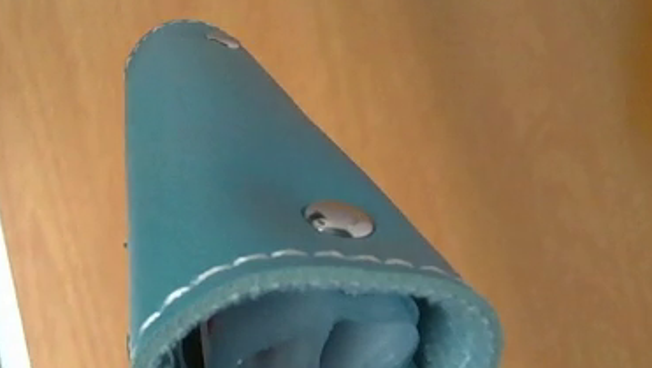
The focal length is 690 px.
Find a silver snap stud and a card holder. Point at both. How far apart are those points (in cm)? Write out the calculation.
Silver snap stud: at (331, 217), depth ≈ 7.1 cm
Card holder: at (311, 349), depth ≈ 7.8 cm
Gap across the image ≈ 1.4 cm
Depth gap = 7.8 − 7.1 = 0.7 cm
Distance = √(gap across the image² + depth gap²) = √(1.4² + 0.7²) = 1.6 cm
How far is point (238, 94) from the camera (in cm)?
10.4
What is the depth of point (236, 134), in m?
0.091
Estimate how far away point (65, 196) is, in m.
0.411
